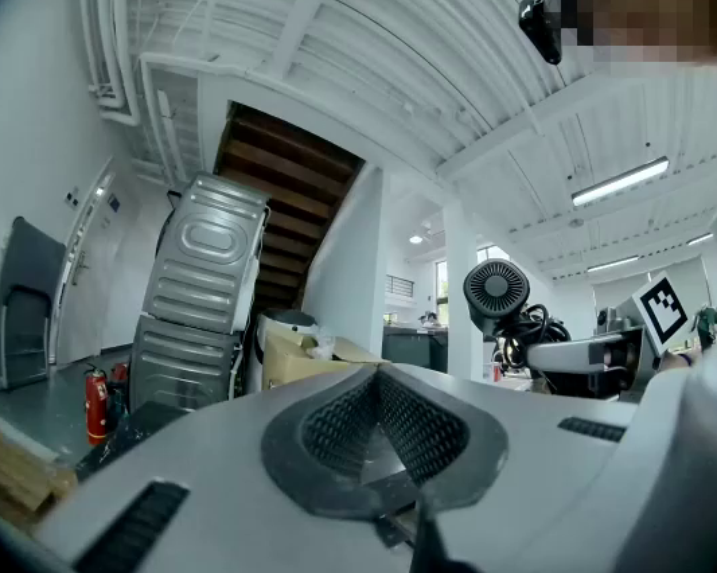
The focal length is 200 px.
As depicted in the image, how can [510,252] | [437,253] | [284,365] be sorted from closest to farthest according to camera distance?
[284,365], [510,252], [437,253]

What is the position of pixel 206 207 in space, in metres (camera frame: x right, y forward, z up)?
(-0.836, 0.921, 0.411)

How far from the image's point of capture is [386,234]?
1.53 metres

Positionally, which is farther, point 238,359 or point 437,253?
point 437,253

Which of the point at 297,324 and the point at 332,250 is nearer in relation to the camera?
the point at 297,324

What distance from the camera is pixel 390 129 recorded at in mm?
1430

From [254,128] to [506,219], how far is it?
10.790 ft

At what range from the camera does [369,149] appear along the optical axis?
1.45m

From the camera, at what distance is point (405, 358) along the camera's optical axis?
1.57 metres

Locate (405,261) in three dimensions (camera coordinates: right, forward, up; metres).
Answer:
(1.101, 4.633, 0.579)

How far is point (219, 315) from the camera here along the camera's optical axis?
3.048 ft

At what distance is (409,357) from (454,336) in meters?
0.47

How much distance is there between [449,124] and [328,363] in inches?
78.13

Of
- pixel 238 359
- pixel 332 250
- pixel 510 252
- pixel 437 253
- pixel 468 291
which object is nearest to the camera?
pixel 468 291

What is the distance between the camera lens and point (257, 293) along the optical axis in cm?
261.8

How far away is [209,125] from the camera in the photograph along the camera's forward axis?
1.15m

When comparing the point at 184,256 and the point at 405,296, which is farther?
the point at 405,296

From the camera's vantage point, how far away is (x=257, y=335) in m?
1.70

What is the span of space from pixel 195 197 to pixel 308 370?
1.08 metres

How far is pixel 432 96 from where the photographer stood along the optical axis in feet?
3.60

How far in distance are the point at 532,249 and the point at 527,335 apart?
4.34m

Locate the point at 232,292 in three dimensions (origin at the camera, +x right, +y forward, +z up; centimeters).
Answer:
(-65.8, 97.5, -4.0)

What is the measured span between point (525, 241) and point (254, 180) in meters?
3.86
